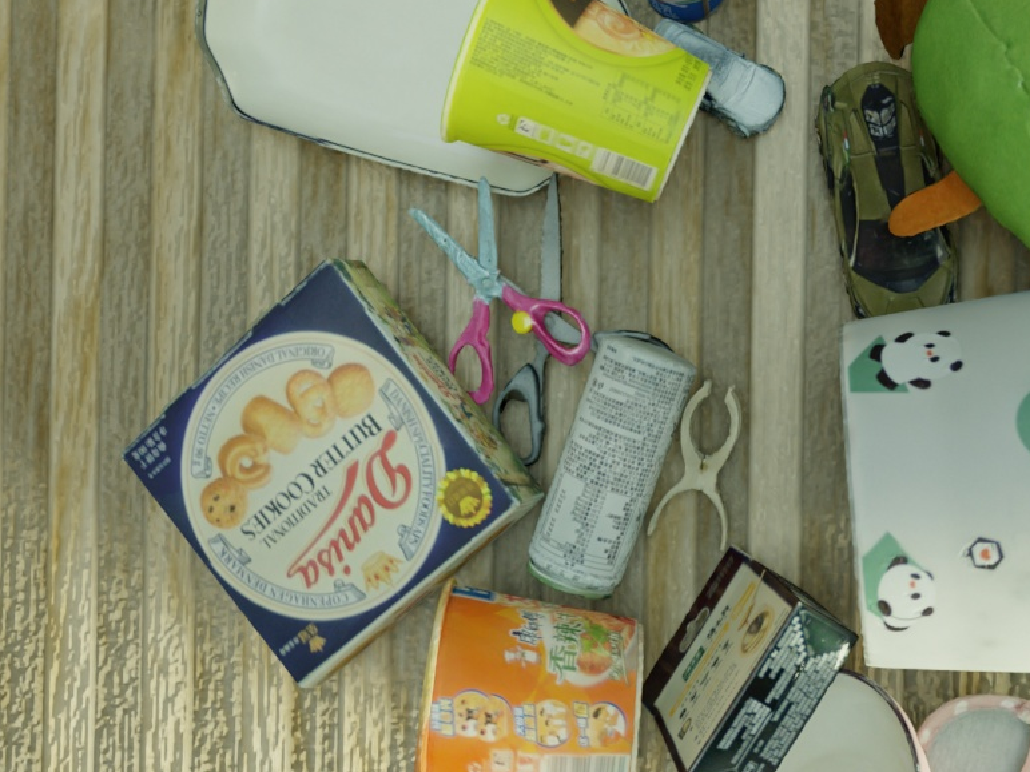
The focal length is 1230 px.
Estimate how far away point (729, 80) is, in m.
0.712
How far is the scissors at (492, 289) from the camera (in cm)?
72.8
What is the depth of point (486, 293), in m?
0.708
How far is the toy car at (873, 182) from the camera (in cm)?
71.9
